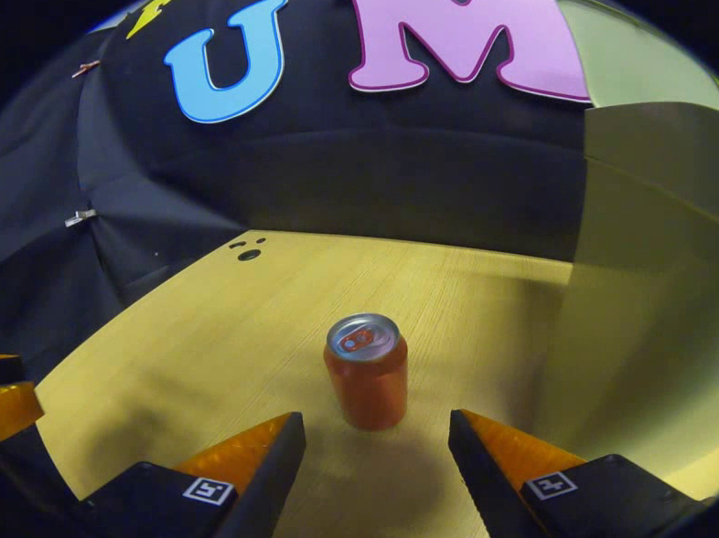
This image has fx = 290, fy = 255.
The breadth of the upright pop can is about 6 centimetres.
The upright pop can is at a depth of 19 centimetres.
